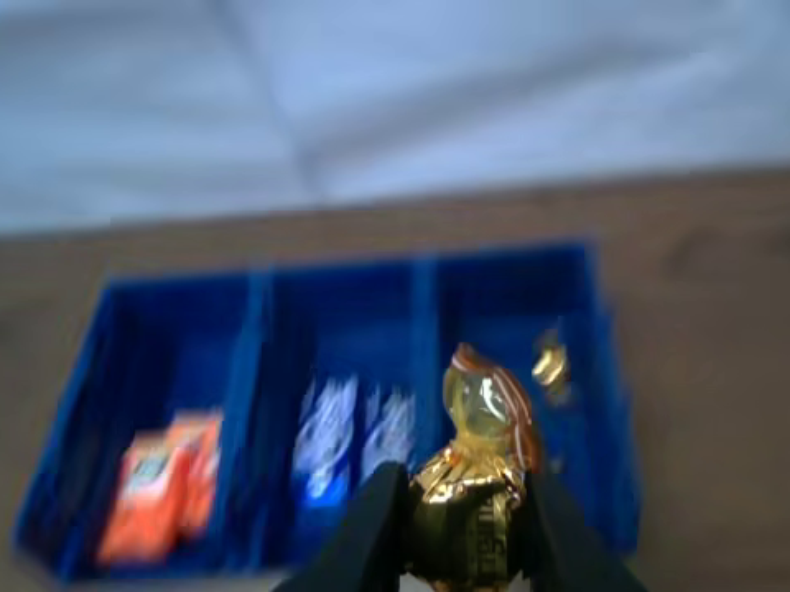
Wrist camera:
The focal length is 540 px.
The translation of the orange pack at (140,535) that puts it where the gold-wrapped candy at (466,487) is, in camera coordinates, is 0.183 m right, 0.100 m up and 0.212 m back.
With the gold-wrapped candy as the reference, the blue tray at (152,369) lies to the left in the picture.
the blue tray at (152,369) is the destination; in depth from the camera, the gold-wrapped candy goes farther
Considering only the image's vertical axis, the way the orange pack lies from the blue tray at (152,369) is down.
